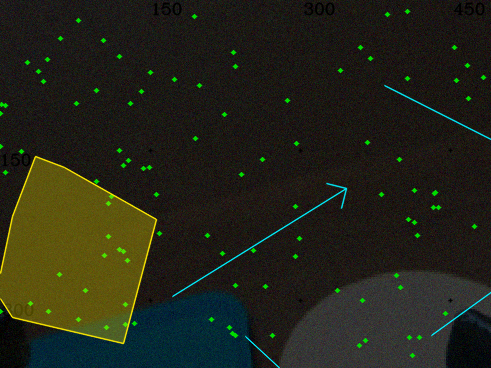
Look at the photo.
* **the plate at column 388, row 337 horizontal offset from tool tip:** Right: 118 mm.
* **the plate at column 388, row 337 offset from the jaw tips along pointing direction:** 186 mm.
